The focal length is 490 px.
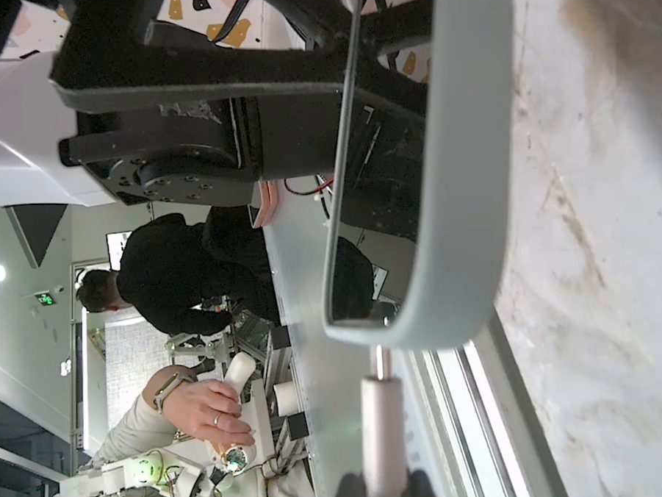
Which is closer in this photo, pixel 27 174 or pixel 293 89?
pixel 293 89

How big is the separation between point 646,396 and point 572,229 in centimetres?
4.7

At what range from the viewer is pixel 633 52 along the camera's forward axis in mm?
113

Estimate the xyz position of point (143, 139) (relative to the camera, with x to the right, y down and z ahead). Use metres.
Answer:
(-0.088, -0.050, 0.247)

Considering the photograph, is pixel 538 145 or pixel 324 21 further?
pixel 538 145

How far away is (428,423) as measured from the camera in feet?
0.894

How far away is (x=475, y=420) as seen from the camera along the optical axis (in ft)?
0.728

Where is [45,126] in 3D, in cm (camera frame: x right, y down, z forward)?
(-13.1, -5.4, 24.5)

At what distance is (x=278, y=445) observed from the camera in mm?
867

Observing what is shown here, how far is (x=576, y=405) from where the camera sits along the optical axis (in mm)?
154

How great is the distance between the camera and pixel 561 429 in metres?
0.163

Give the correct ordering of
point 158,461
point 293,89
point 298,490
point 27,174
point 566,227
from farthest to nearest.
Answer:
1. point 298,490
2. point 158,461
3. point 27,174
4. point 566,227
5. point 293,89

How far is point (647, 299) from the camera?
0.121 metres

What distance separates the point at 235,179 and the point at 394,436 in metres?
0.219

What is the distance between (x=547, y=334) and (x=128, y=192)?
0.216 metres

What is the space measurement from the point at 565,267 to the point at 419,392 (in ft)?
0.484

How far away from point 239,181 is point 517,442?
0.612 ft

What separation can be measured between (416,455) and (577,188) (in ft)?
0.678

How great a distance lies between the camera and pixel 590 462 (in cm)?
15.2

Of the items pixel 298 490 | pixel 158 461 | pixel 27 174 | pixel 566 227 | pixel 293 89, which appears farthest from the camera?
pixel 298 490

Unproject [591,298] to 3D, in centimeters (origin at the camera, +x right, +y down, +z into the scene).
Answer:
(7.9, 1.4, 14.0)

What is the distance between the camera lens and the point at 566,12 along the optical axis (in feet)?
0.434
